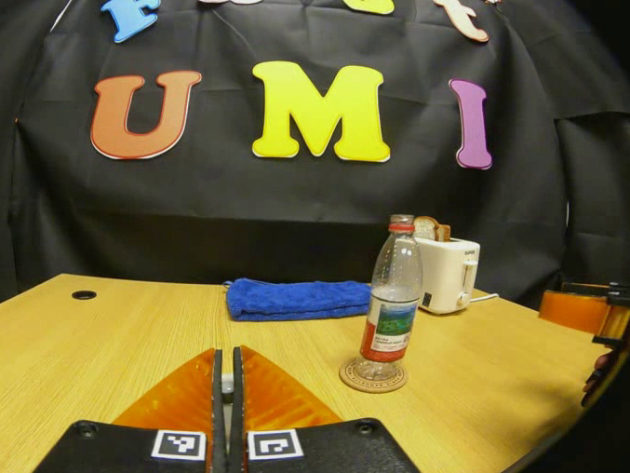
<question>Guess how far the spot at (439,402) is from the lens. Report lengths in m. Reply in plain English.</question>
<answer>Estimated at 0.269 m.</answer>
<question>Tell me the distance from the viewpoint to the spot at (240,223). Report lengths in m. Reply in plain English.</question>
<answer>Close to 0.681 m.</answer>
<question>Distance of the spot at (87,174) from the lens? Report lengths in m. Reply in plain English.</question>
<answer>Depth: 0.585 m.</answer>
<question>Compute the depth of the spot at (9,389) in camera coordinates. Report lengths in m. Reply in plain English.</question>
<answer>Roughly 0.138 m.</answer>
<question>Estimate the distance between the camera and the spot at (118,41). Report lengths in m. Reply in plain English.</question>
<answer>Its depth is about 0.590 m.</answer>
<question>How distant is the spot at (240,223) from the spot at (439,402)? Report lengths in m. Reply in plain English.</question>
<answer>Looks like 0.582 m.</answer>
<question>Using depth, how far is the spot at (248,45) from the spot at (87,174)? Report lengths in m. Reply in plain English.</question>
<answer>Roughly 0.610 m in a straight line.</answer>
